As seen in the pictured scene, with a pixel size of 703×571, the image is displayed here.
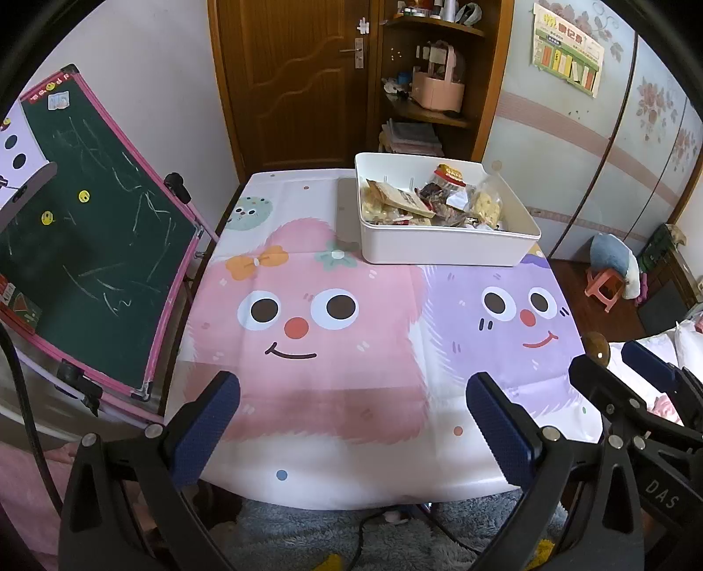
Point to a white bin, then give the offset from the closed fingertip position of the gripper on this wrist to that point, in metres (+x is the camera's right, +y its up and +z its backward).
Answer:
(444, 253), offset (0.150, 0.106, -0.276)

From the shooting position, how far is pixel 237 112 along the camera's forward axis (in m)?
1.238

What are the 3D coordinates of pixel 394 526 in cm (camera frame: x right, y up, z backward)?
(5.0, -25.7, -22.0)

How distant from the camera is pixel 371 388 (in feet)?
1.051

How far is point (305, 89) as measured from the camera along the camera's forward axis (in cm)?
117.0

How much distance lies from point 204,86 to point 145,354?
1.348 metres

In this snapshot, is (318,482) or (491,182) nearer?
(318,482)

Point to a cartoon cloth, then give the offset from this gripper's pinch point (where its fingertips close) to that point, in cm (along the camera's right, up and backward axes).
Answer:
(334, 352), offset (-2.0, -3.6, -21.8)

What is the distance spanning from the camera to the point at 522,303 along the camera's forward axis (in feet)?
1.290

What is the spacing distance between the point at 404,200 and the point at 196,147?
47.00 inches

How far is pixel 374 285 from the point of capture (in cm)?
41.2

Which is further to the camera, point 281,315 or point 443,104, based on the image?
point 443,104

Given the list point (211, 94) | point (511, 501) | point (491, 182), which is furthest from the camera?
point (211, 94)

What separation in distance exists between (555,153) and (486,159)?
1.237 ft

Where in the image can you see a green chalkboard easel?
(88, 246)

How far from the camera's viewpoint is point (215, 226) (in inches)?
54.07

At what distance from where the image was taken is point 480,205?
448 millimetres

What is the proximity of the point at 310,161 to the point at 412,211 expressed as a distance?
139.2cm

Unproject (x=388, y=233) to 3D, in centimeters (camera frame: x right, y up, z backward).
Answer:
(5.4, 9.1, -36.9)

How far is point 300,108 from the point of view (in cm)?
126.4
